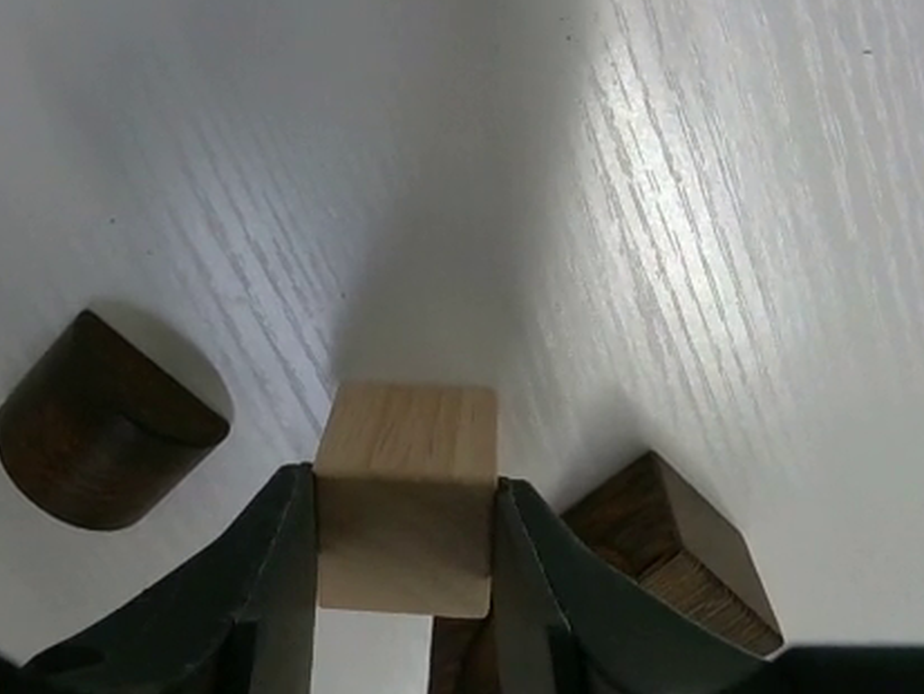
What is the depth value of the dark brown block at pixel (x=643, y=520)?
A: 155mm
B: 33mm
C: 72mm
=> A: 155mm
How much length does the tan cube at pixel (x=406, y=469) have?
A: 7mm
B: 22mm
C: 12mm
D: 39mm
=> D: 39mm
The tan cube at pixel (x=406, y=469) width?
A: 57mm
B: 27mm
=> B: 27mm
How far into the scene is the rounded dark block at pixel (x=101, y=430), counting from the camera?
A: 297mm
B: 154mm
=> B: 154mm
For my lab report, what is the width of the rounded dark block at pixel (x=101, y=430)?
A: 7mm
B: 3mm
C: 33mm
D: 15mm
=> C: 33mm
